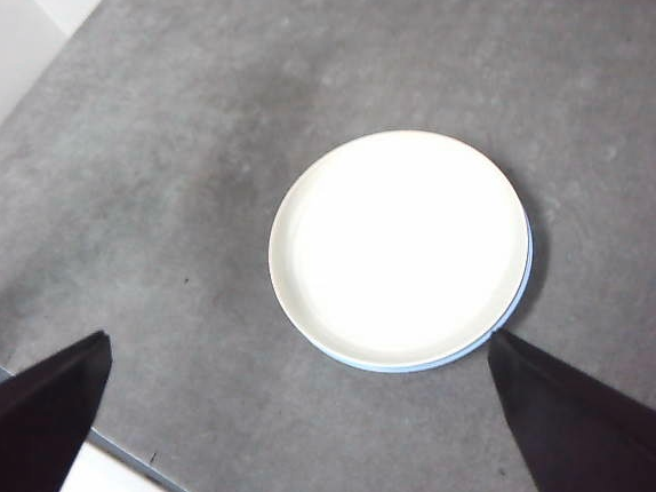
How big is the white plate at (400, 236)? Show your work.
Real size: about 20.9 cm
Edges: (269, 251), (530, 251)
Size in the image = 530 - 269 = 261 px
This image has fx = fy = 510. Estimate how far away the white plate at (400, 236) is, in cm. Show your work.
Distance from the camera = focal length * real size / size in the image = 510 * 20.9 / 261 = 40.8 cm
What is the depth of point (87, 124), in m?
0.70
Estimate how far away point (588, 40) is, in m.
0.47
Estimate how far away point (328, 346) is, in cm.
39.1
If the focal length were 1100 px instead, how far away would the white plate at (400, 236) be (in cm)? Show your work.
Distance from the camera = focal length * real size / size in the image = 1100 * 20.9 / 261 = 88.1 cm
